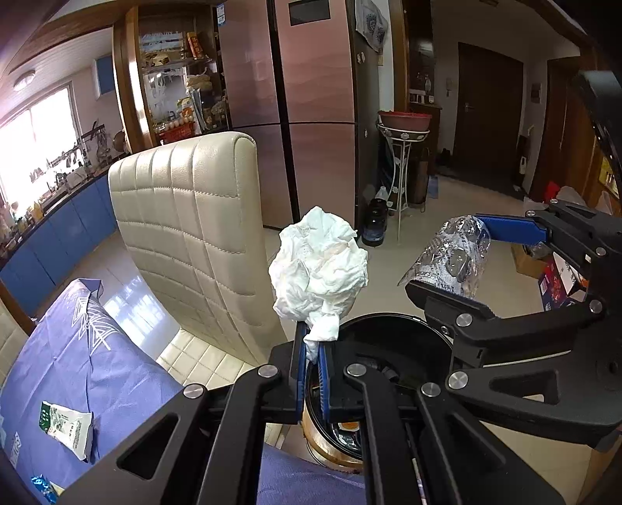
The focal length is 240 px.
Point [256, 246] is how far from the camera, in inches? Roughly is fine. ~10 in
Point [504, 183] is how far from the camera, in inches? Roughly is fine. ~96 in
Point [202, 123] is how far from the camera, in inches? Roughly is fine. ~55 in
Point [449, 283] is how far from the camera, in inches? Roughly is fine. ~4 in
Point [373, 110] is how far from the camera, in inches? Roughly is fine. ~49 in
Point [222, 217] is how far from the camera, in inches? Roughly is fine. ~9 in
